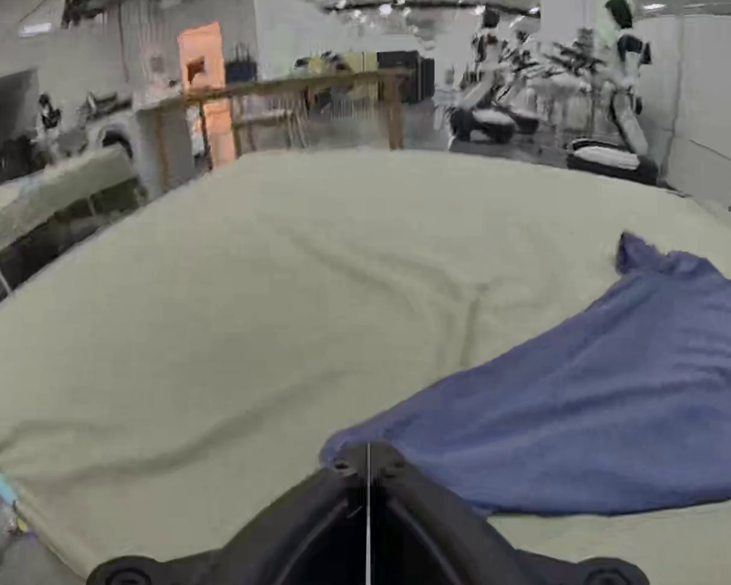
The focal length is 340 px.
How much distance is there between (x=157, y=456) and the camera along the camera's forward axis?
0.213m

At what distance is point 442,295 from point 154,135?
2451 millimetres

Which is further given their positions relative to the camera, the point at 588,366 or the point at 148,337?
the point at 148,337

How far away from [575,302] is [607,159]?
238.0 cm

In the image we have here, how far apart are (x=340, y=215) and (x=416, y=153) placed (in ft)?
1.680

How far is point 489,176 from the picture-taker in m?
0.751

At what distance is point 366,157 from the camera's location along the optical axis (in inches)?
35.12

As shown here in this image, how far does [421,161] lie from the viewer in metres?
0.855

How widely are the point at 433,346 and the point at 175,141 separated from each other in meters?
2.577

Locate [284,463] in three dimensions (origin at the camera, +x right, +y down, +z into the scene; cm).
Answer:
(-5.5, 11.6, 21.0)

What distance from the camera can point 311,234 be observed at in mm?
491

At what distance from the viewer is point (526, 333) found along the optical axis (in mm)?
304

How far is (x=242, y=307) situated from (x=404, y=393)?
0.197 m

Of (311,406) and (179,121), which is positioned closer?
(311,406)

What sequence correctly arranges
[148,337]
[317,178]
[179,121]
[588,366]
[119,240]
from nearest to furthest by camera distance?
[588,366] → [148,337] → [119,240] → [317,178] → [179,121]

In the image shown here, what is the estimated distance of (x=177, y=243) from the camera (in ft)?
1.632

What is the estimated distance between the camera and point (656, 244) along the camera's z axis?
0.482 metres

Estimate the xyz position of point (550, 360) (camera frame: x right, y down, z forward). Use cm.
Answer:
(16.2, 5.9, 26.9)

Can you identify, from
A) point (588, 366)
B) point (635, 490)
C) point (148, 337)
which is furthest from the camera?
point (148, 337)

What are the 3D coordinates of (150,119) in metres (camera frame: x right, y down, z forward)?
(-1.464, -1.183, 1.849)

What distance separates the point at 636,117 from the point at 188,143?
11.071ft

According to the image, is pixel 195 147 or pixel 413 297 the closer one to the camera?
pixel 413 297

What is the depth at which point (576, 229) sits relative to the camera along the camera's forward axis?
51.3 cm
